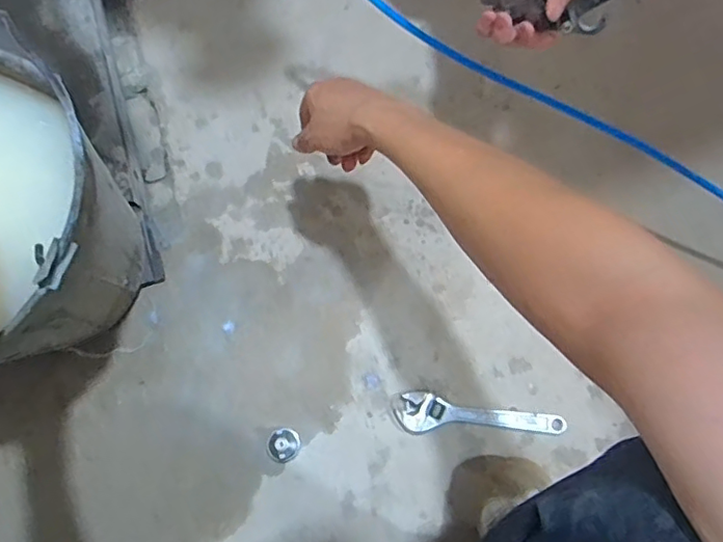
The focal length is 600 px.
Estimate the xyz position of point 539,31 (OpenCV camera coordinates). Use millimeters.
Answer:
(156, -209, 524)

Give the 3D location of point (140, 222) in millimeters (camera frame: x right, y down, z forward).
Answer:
(-277, -61, 752)

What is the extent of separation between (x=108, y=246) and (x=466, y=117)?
0.480 meters

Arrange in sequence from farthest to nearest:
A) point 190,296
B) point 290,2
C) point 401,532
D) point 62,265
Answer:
1. point 290,2
2. point 190,296
3. point 401,532
4. point 62,265

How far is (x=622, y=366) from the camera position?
29.4 cm

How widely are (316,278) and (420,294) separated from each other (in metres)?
0.131

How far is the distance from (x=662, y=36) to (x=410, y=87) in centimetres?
43.3

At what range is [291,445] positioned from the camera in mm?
685

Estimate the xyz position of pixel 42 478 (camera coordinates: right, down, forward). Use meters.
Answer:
(-0.373, 0.242, 0.701)

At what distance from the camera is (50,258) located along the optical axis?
46.6cm

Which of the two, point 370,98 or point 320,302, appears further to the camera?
point 320,302

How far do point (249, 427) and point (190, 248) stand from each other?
237 millimetres

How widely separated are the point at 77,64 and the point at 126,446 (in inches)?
19.49

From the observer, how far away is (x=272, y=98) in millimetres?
809

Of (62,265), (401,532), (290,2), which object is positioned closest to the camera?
(62,265)

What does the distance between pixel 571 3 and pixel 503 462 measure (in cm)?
47.5

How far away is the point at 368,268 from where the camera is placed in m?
0.753

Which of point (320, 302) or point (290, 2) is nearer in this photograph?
point (320, 302)

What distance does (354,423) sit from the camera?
2.323ft

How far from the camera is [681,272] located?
0.310 metres

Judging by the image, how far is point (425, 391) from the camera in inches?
27.95

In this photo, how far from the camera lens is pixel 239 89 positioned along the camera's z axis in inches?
31.99

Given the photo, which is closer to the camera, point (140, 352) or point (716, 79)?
point (140, 352)
